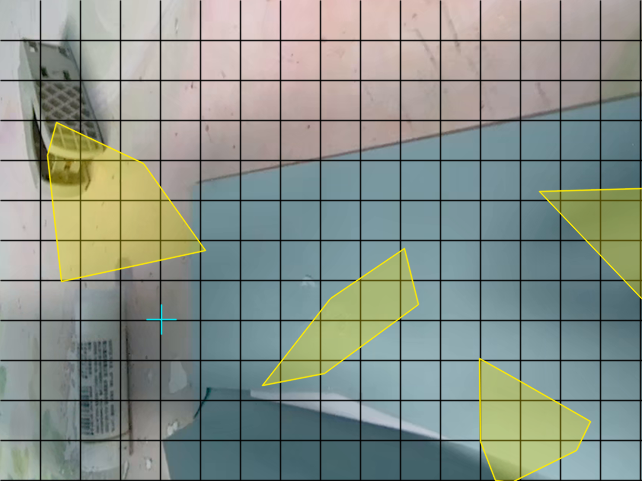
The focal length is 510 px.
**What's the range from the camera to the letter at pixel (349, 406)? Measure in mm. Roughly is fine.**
192

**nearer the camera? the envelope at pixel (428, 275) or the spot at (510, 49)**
spot at (510, 49)

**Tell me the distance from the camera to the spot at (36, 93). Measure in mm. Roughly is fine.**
365

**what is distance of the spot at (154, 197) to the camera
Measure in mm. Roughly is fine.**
313

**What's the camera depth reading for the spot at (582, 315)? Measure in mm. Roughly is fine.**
126

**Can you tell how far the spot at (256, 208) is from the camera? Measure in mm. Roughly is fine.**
237

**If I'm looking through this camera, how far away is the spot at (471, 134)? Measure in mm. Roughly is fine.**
152

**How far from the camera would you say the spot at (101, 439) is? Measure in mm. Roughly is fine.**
323

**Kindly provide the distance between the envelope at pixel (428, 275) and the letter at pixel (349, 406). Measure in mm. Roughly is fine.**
60

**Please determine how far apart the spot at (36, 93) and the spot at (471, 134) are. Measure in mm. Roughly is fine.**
314

